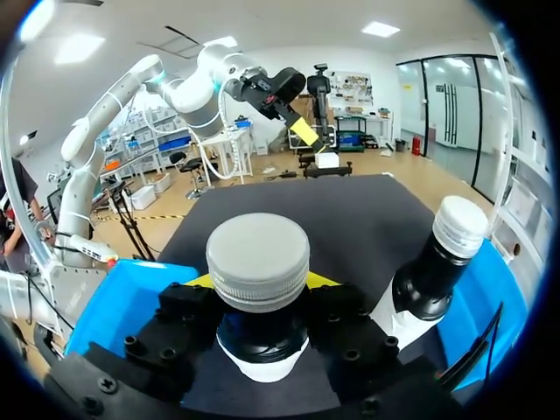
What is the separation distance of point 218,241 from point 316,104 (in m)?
2.506

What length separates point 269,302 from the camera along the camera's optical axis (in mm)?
68

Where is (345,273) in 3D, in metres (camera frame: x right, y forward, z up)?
(0.123, 0.271, -0.112)

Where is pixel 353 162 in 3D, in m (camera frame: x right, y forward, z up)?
(1.456, 2.919, 0.736)

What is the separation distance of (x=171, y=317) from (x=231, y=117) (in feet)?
14.120

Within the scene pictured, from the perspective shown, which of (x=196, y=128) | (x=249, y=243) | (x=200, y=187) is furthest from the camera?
(x=200, y=187)

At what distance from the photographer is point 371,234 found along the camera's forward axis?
0.337 m

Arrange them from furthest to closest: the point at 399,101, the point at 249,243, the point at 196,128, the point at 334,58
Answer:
the point at 399,101, the point at 334,58, the point at 196,128, the point at 249,243

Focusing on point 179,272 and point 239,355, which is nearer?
point 239,355

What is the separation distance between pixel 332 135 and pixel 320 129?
112.5cm

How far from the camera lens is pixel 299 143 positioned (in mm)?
3284

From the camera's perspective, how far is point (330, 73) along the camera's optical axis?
3.216 metres

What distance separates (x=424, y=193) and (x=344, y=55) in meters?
3.469

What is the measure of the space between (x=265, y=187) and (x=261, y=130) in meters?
3.674

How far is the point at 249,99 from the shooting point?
12.25 inches

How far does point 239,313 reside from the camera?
76 mm

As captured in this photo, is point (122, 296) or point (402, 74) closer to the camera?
point (122, 296)

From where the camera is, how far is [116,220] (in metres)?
2.160

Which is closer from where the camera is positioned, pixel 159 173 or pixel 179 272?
pixel 179 272

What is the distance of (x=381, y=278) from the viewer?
242 millimetres

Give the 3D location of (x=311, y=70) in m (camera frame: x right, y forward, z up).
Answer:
(0.908, 3.218, 2.961)

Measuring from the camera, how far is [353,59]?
2945 millimetres

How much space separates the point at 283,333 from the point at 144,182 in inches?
144.06
